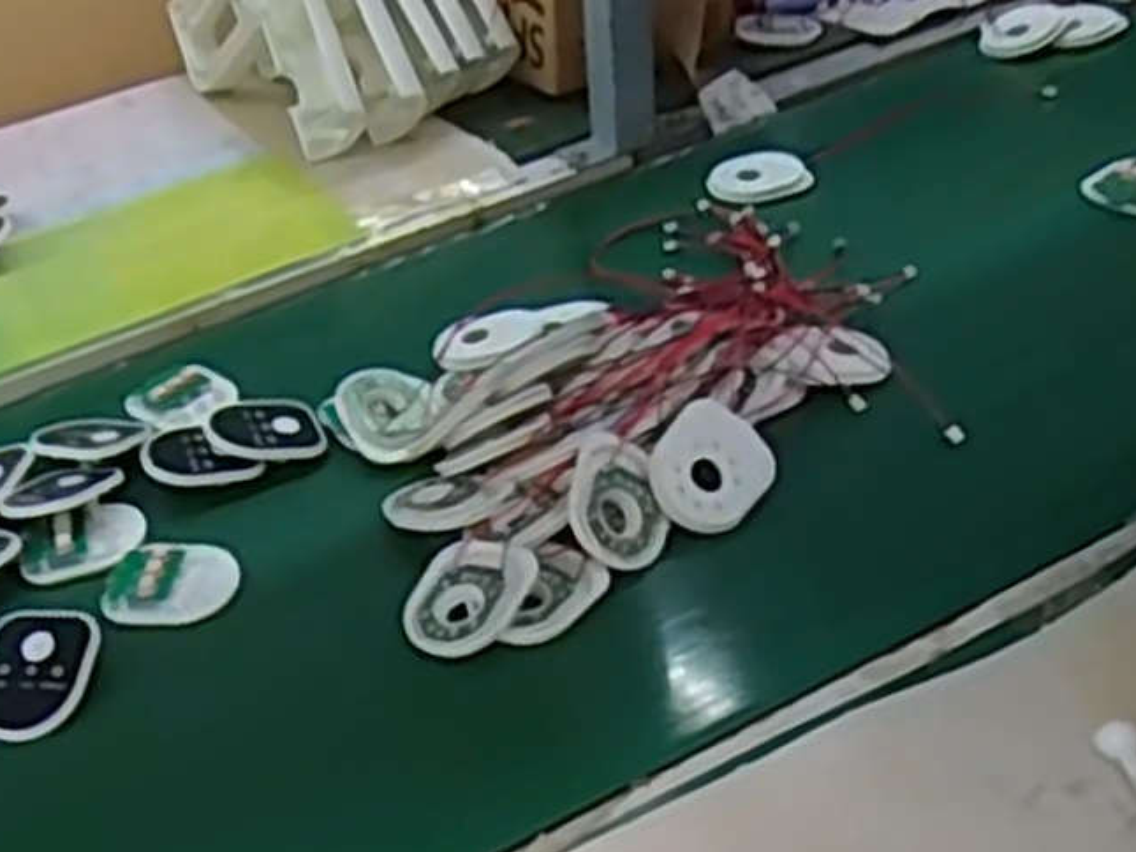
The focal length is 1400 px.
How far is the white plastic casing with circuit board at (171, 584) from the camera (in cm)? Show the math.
Edge pixels: (105, 584), (241, 584)
True size ~ 6.0 cm
Size in the image = 241 - 105 = 136 px
Distance = focal length * true size / size in the image = 1400 * 6.0 / 136 = 61.8 cm
